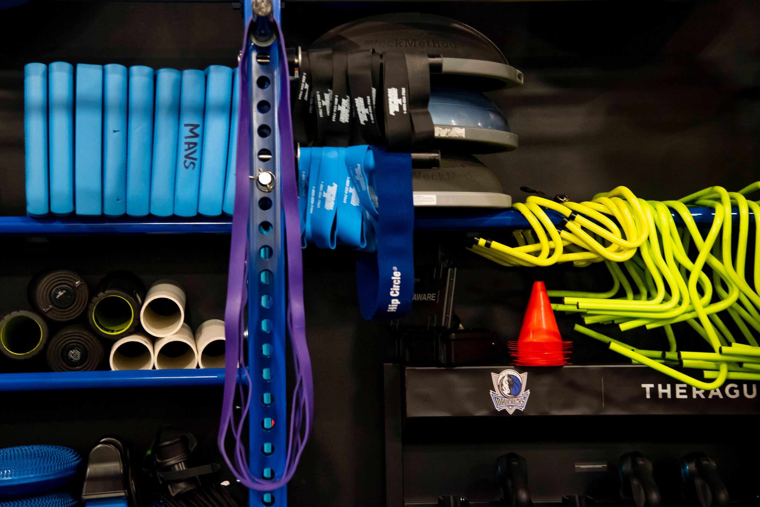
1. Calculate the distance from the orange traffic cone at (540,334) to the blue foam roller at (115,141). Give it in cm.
I'd say 112.3 cm.
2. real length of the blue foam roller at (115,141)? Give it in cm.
around 35.2 cm
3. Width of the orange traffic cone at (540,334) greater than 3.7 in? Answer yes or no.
Yes.
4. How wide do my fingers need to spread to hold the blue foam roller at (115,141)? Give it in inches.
2.1 in, roughly.
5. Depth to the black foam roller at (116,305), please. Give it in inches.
Looks like 80.0 in.
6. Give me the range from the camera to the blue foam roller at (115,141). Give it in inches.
72.3 in or so.
